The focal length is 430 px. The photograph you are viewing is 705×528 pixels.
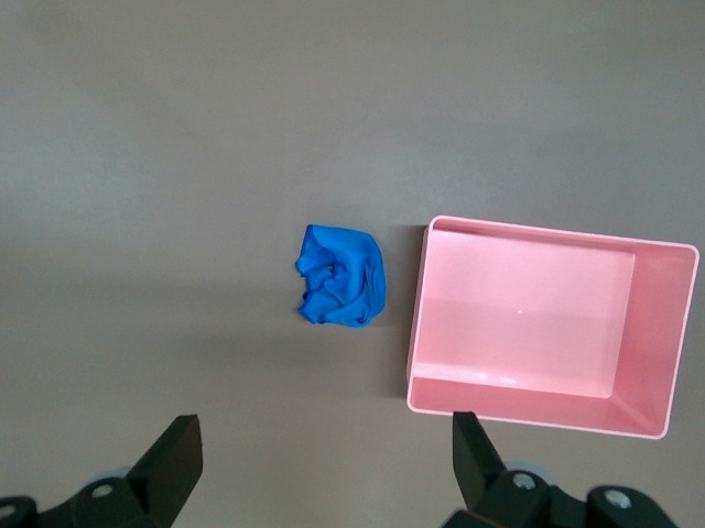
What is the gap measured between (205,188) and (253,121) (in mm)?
118

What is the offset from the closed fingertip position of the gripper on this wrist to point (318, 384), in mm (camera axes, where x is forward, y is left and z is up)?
(471, 43, -117)

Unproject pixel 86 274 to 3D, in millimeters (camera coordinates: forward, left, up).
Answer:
(626, 398, -13)

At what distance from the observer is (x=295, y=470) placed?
0.647 metres

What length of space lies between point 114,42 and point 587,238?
0.699 metres

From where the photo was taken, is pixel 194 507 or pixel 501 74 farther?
pixel 194 507

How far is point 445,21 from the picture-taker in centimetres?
58.4

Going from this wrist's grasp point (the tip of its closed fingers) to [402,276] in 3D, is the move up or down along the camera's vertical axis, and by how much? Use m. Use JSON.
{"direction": "up", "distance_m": 0.044}

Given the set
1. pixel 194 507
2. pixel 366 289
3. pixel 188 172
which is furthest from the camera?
pixel 194 507

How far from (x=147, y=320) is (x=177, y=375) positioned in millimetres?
94

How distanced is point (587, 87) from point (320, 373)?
557mm

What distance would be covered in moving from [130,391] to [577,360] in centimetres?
66.8

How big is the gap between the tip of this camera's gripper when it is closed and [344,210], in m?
0.469

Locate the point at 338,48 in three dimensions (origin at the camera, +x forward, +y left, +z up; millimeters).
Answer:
(590, 23, 302)

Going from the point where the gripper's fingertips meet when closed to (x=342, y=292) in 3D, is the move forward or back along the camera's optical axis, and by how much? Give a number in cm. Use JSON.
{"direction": "forward", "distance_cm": 42.0}

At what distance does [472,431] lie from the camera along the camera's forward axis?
0.432 feet

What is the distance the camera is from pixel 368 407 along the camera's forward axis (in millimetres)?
636

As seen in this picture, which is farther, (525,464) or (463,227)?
(525,464)

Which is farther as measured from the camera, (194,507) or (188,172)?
(194,507)

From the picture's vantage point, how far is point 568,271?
1.991 ft

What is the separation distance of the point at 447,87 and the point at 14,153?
0.629m

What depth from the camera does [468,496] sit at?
0.127 meters

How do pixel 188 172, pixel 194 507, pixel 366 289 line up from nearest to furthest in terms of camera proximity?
pixel 366 289 → pixel 188 172 → pixel 194 507

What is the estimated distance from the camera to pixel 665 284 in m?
0.545

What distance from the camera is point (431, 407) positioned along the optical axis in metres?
0.541

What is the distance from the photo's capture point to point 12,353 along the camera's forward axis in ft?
2.098

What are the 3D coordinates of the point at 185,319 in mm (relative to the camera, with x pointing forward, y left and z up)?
(630, 251, -80)
